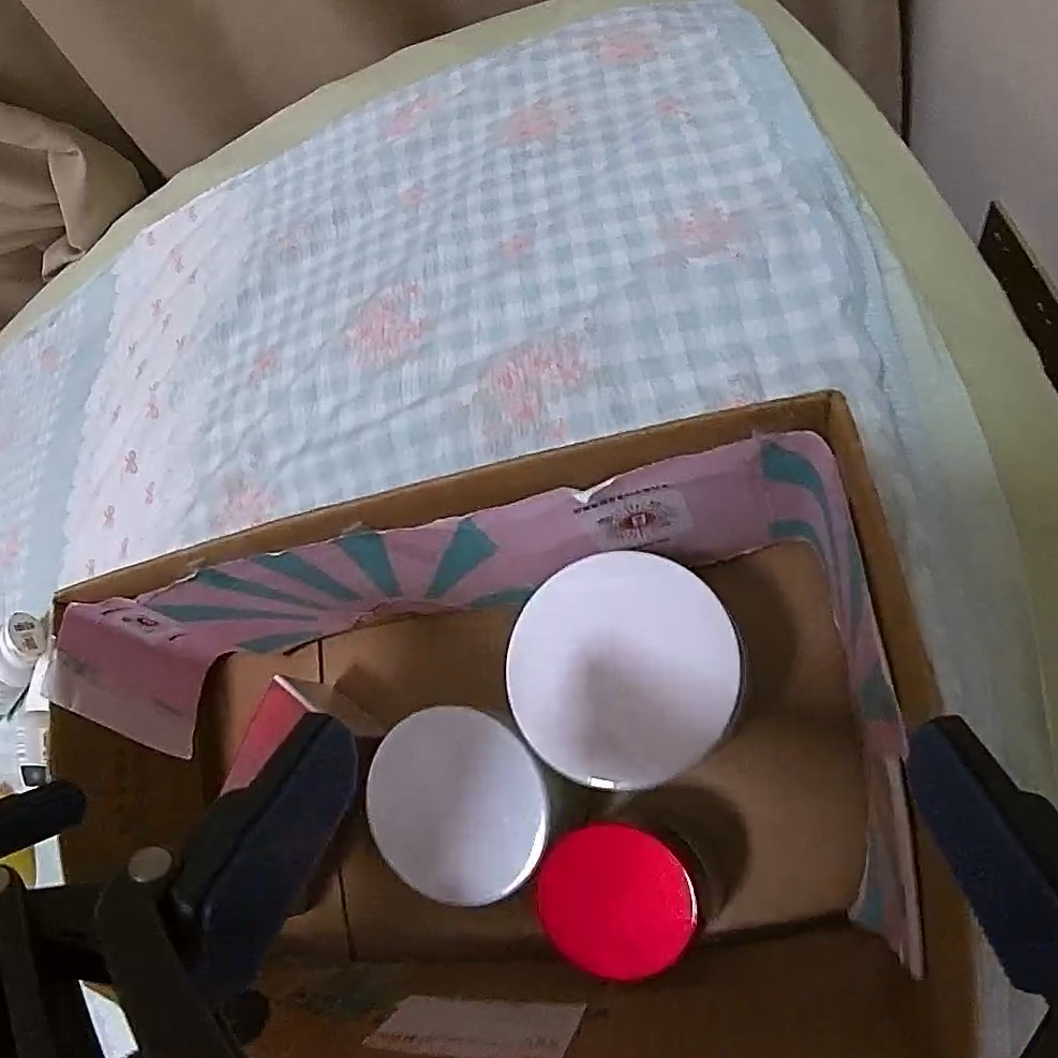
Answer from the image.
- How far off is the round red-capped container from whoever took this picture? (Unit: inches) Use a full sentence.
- The camera sees the round red-capped container at a depth of 6.9 in.
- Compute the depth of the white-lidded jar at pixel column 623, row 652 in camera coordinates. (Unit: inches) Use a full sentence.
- In camera coordinates, the white-lidded jar at pixel column 623, row 652 has a depth of 7.1 in.
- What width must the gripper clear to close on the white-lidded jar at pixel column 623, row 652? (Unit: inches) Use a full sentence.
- The span of the white-lidded jar at pixel column 623, row 652 from edge to edge is 2.7 in.
